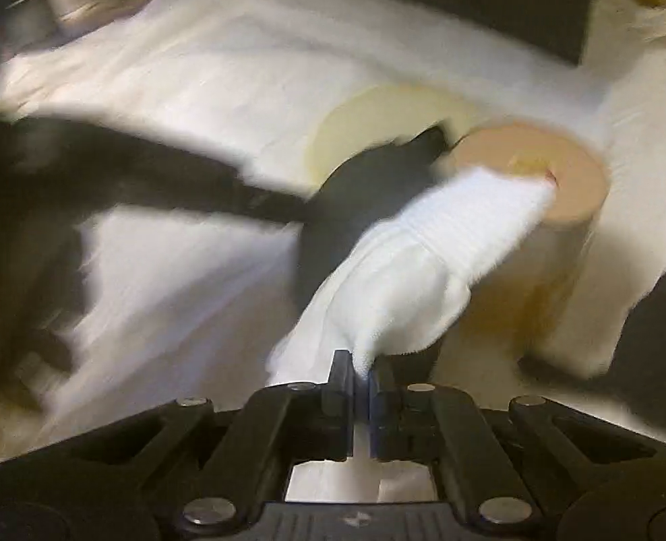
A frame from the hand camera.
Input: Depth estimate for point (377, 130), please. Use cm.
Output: Roughly 29.5 cm.
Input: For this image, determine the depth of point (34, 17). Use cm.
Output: Roughly 64.0 cm.
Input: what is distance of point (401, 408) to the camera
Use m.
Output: Roughly 0.097 m.
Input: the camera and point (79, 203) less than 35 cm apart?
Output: Yes.
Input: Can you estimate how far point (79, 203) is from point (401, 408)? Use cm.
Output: Roughly 13.1 cm.
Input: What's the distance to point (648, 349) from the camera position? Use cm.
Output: Roughly 19.1 cm.
